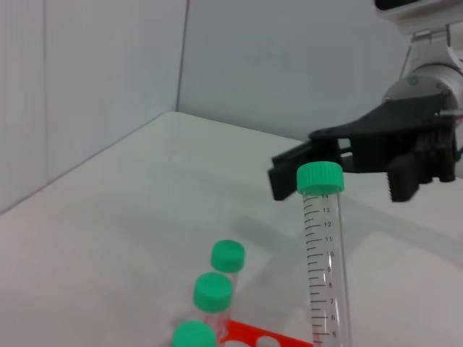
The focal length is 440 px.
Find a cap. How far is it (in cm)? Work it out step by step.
Position in the image: (213, 294)
Edges: (209, 312), (217, 273)
Span in pixels = sqrt((217 - 209)^2 + (312 - 273)^2) = 40 px
Physical span ≈ 2.1 cm
Depth = focal length * physical span / span in pixels = 440 * 2.1 / 40 = 23.1 cm
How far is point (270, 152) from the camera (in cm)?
70.9
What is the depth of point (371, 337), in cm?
38.5
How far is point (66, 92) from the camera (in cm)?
48.8
